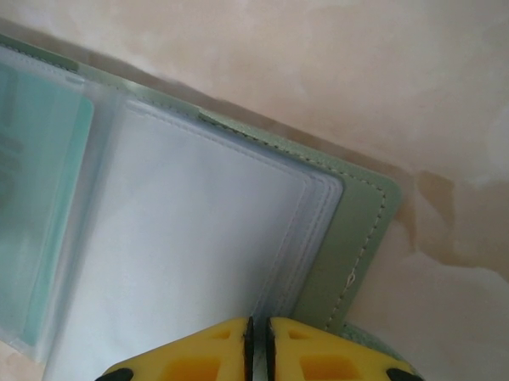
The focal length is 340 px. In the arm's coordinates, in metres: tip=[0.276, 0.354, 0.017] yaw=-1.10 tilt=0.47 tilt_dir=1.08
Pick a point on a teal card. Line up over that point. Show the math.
Teal card: at (29, 170)
Going straight down, the gripper lands at: (260, 333)
Offset right in the picture: about -0.074 m
Offset up in the picture: about 0.047 m
Picture right, in the arm's axes = (cos(yaw), sin(yaw)) = (cos(-1.10), sin(-1.10)) = (0.454, -0.891)
Picture up, in the arm's axes = (-sin(yaw), cos(yaw)) = (0.891, 0.454)
Move = offset right * picture right + offset up * picture up = -0.074 * (0.454, -0.891) + 0.047 * (0.891, 0.454) = (0.008, 0.087) m
New position = tip + move = (0.276, 0.354) + (0.008, 0.087) = (0.284, 0.441) m
Length of the move = sqrt(0.008^2 + 0.087^2) = 0.087 m
Lined up before the move (within 0.02 m)? 0.087 >= 0.02, so no
